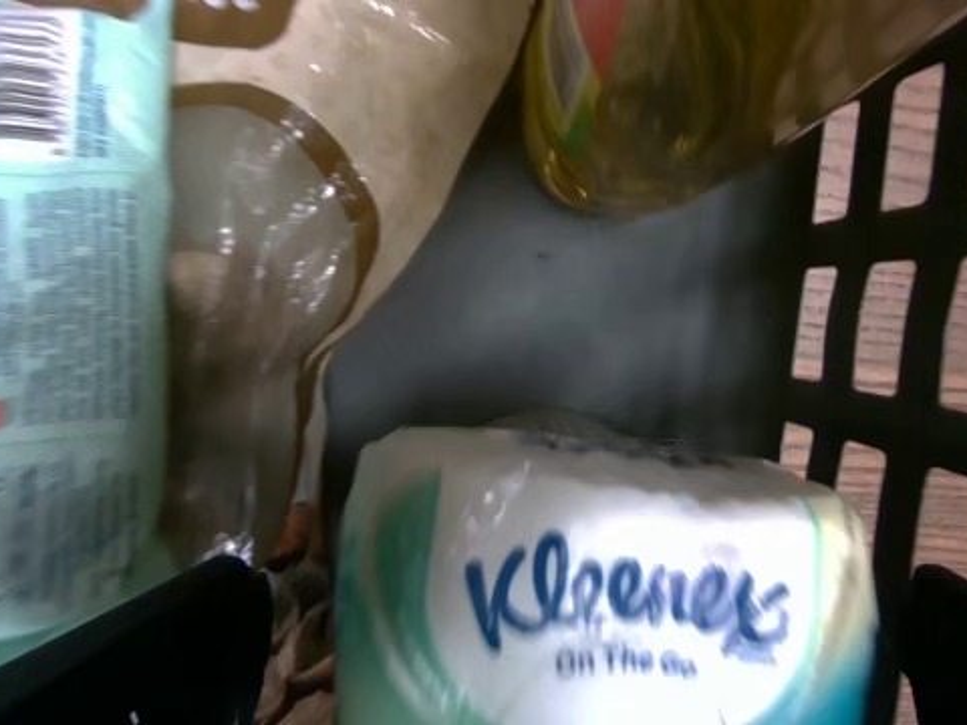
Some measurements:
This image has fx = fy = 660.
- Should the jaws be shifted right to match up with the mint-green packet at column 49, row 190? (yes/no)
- No.
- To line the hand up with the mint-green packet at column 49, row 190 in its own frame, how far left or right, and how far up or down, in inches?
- Left by 3.7 inches, up by 1.9 inches.
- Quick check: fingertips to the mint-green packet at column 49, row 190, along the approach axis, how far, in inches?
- 1.9 inches.
